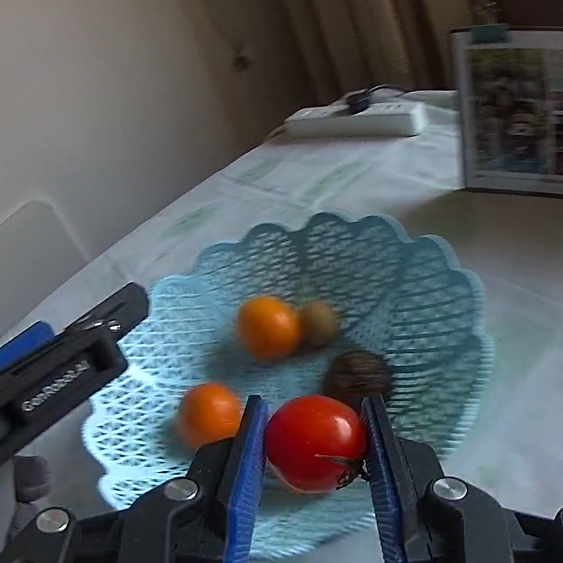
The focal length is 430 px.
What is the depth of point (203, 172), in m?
0.832
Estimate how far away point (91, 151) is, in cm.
67.4
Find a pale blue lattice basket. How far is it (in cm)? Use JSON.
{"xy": [389, 270], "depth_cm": 25.8}
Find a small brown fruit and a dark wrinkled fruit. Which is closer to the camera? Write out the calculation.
Small brown fruit: at (319, 323), depth ≈ 25.9 cm
Dark wrinkled fruit: at (358, 375), depth ≈ 21.6 cm
Compare the depths: 21.6 < 25.9
Closer to the camera: dark wrinkled fruit
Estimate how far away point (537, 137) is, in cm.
30.5
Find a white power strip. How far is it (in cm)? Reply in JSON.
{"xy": [361, 119], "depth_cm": 49.6}
